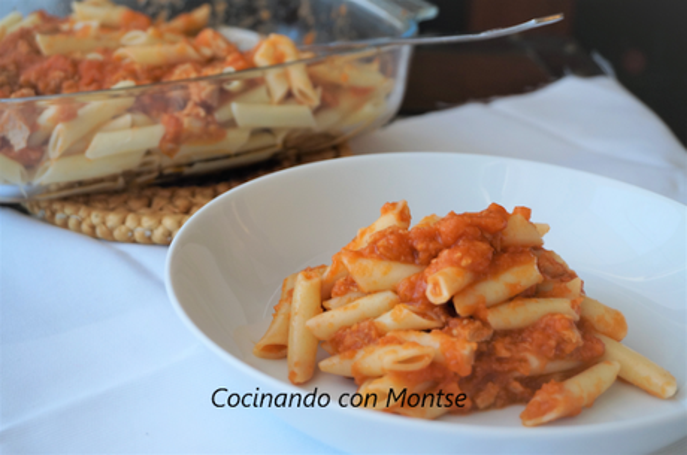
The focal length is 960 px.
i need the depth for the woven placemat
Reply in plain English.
The estimated depth of the woven placemat from the camera is 514mm.
